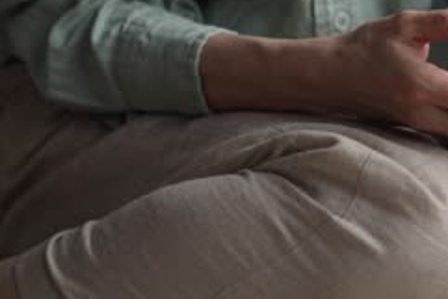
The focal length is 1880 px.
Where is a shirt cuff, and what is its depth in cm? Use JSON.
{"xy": [162, 64], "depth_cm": 136.5}
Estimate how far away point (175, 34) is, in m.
1.373
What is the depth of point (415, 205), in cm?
123.2
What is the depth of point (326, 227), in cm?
122.1
